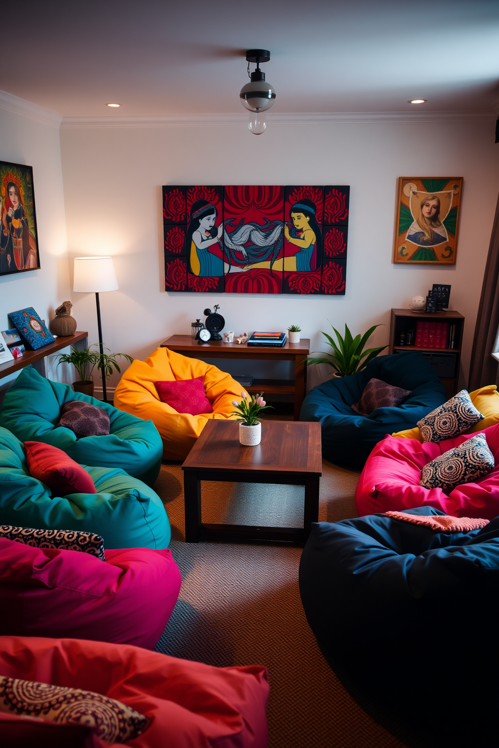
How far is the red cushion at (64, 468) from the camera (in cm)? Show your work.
Edge pixels: (28, 441), (90, 493)
Real span: about 37.3 cm
Span in the image = sqrt((90 - 28)^2 + (493 - 441)^2) = 81 px
Focal length: about 540 px
Depth = focal length * real span / span in the image = 540 * 37.3 / 81 = 248.7 cm
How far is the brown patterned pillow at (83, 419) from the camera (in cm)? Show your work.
Edge pixels: (58, 423), (110, 422)
Real span: about 32.3 cm
Span in the image = sqrt((110 - 58)^2 + (423 - 422)^2) = 52 px
Depth = focal length * real span / span in the image = 540 * 32.3 / 52 = 335.4 cm
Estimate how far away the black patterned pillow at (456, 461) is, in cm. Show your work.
Edge pixels: (421, 486), (489, 448)
Real span: about 39.3 cm
Span in the image = sqrt((489 - 421)^2 + (486 - 448)^2) = 78 px
Depth = focal length * real span / span in the image = 540 * 39.3 / 78 = 272.1 cm
